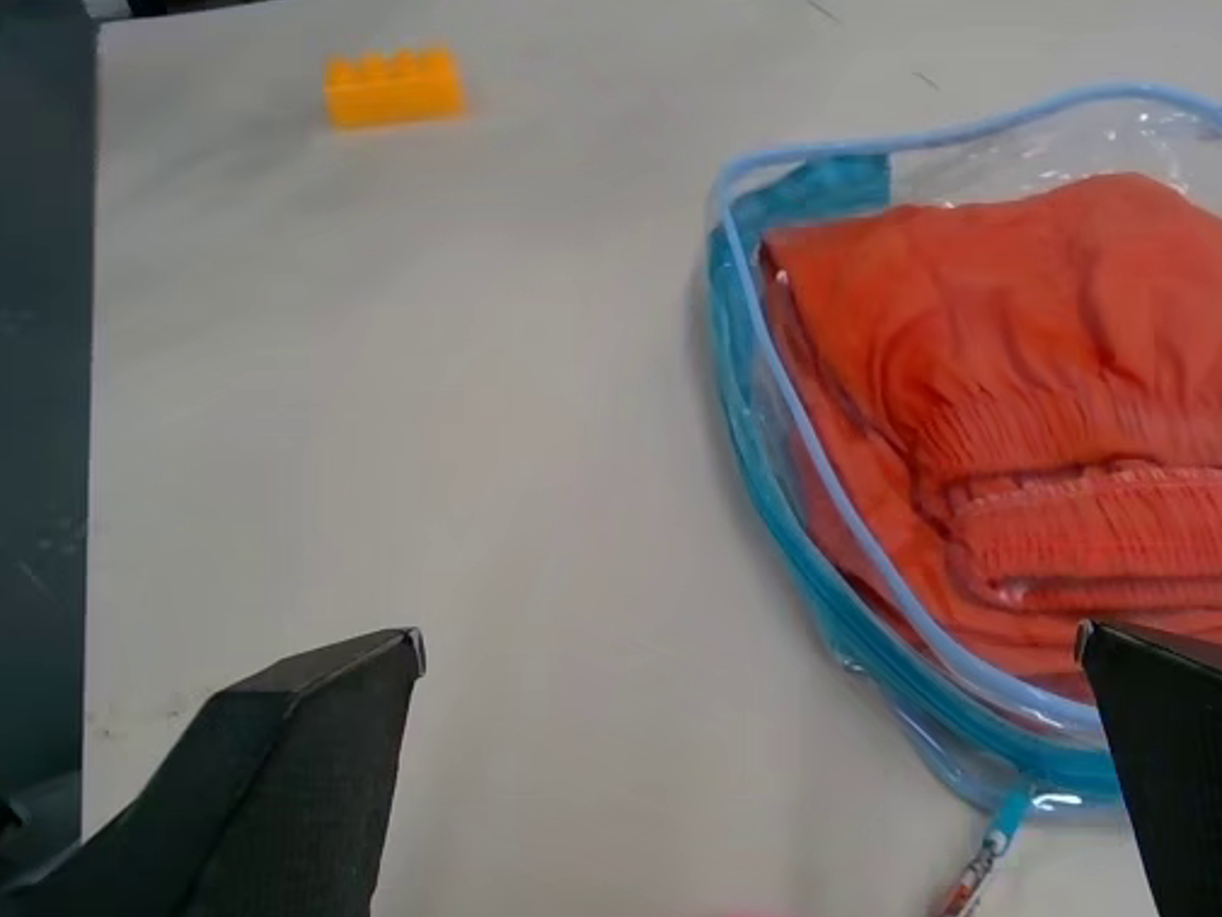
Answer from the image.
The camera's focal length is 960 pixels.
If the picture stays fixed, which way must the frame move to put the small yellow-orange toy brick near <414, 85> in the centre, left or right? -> left
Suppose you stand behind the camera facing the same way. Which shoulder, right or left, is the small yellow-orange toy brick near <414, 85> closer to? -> left
